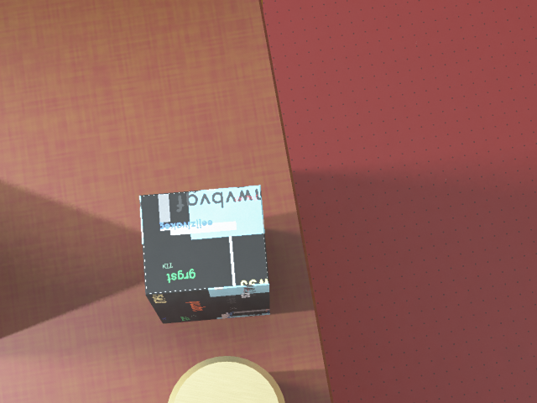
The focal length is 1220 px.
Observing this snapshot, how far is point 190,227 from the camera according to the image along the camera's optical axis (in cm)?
76.1

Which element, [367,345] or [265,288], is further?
[367,345]

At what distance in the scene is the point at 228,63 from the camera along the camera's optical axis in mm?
916

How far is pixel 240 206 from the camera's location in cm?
76.4

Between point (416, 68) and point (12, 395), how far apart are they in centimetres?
102.1

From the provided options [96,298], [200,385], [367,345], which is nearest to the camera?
[200,385]

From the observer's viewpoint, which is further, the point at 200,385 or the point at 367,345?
the point at 367,345

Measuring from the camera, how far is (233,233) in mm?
760

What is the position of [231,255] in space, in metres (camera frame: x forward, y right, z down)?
(0.756, -0.023, 0.034)

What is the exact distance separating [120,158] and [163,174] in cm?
3.4

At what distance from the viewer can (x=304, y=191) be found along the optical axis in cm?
169.9

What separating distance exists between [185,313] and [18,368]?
13.0 cm

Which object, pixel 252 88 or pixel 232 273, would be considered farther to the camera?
pixel 252 88

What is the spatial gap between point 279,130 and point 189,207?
161mm

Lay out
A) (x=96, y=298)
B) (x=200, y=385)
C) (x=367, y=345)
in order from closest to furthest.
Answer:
(x=200, y=385) < (x=96, y=298) < (x=367, y=345)

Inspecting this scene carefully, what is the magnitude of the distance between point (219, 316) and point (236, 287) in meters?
0.11

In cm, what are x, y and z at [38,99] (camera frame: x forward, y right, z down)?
(91.0, -17.2, -7.6)

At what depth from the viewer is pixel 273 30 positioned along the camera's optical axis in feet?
5.77

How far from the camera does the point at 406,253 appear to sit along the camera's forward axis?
5.502ft

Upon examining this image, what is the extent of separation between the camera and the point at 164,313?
2.707ft

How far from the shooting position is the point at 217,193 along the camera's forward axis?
0.77 m

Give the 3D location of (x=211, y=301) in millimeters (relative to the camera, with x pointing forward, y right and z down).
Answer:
(796, -37, 65)

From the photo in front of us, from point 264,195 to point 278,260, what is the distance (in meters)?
0.05
